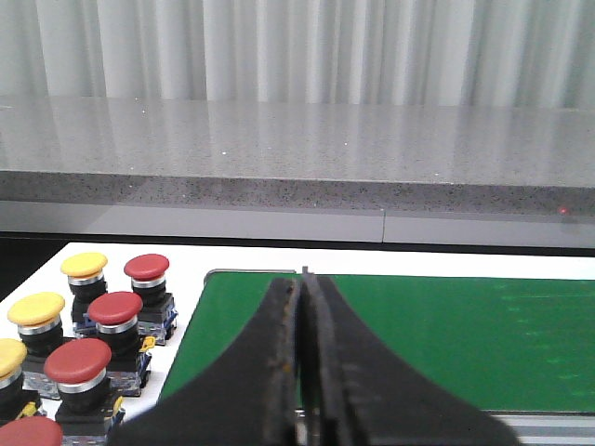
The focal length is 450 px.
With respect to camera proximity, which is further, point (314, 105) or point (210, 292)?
point (314, 105)

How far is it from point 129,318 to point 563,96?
1.06 meters

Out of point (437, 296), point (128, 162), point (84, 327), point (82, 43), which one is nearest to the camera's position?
point (437, 296)

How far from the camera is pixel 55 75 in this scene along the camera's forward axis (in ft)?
3.63

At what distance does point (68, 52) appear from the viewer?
109.1cm

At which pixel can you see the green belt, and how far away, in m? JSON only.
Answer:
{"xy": [446, 334], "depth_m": 0.323}

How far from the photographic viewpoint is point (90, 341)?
1.001 ft

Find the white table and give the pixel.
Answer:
(111, 255)

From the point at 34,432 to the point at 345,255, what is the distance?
1.315 ft

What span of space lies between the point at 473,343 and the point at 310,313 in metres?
0.26

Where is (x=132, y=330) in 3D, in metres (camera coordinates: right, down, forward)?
(-0.125, 0.097, 0.346)

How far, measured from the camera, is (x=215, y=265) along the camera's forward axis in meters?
0.56

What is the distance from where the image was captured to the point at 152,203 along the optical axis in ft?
1.95

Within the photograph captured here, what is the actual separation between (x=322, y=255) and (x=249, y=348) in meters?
0.51

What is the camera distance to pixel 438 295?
369mm

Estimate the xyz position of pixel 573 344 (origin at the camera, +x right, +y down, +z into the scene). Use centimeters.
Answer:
(18.7, 9.7, 31.3)

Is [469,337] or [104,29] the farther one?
[104,29]

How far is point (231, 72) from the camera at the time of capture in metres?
1.08

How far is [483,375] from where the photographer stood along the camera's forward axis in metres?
0.28
